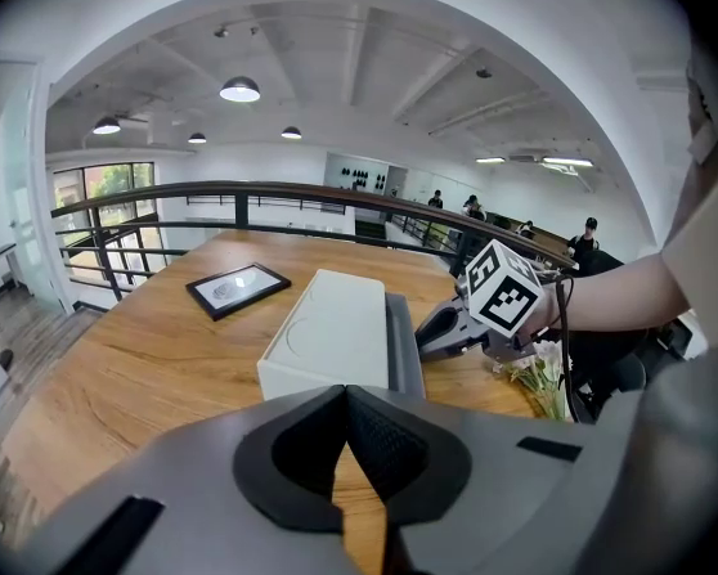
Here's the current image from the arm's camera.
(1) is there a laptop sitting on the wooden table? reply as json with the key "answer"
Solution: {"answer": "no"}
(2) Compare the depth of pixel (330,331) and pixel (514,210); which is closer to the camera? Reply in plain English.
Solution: Pixel (330,331), by the look of it.
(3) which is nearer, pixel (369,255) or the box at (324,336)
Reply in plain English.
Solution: I'd say the box at (324,336).
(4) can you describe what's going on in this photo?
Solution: it's a fisheye view over a wooden table holding a white box, a black picture frame and some flowers, with a gripper's dark jaws in the foreground. on the right, someone's arm is next to a second gripper with a black and white marker cube on it. behind the table there's a railing, and a big white room with hanging lamps and a few people in the distance.
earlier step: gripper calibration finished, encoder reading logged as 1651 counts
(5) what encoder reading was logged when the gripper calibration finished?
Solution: the logged encoder reading was 1651 counts.
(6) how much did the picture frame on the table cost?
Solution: can't tell from the photo
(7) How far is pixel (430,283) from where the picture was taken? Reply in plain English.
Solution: 25.9 in or so.
